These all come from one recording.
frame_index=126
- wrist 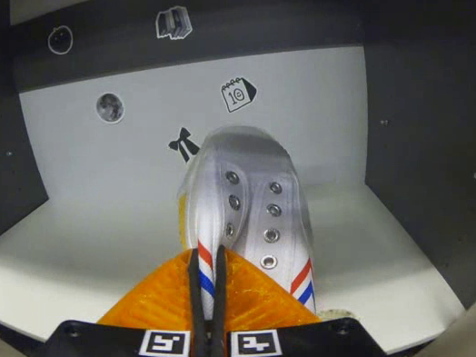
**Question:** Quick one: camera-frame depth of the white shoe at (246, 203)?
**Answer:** 164 millimetres

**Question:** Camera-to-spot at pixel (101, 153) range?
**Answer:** 366 millimetres

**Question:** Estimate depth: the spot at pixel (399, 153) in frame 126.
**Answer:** 266 millimetres

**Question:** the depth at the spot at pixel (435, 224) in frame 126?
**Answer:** 204 millimetres

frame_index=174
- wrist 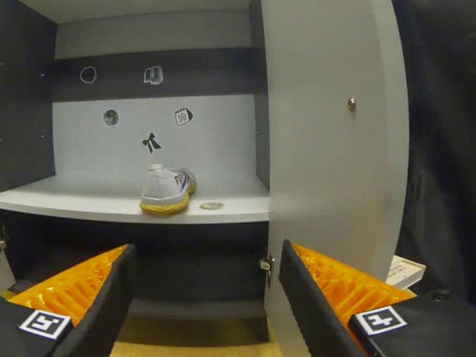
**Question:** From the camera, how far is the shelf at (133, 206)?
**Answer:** 421 millimetres

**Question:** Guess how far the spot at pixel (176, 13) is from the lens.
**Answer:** 561 millimetres

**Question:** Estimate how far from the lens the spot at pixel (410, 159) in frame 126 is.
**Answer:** 245 millimetres

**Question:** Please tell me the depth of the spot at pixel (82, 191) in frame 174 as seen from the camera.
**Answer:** 498 millimetres

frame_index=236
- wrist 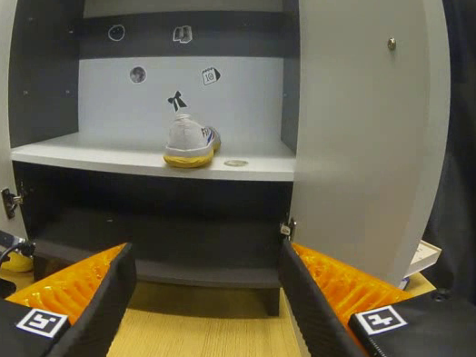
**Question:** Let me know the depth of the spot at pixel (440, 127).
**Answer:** 120 millimetres

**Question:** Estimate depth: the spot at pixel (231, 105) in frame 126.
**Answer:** 332 millimetres

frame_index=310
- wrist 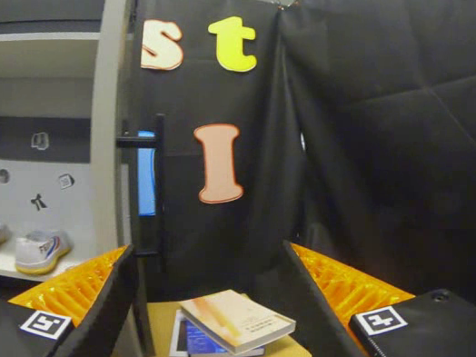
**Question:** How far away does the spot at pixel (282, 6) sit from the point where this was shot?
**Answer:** 1090 millimetres

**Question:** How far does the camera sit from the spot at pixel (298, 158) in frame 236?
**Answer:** 379 millimetres

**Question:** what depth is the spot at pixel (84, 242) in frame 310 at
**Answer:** 613 millimetres

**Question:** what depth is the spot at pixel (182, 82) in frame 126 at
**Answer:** 318 millimetres

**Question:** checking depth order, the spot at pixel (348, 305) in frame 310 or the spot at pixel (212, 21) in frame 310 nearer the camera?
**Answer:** The spot at pixel (348, 305) in frame 310

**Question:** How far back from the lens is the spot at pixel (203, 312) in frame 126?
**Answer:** 94 millimetres

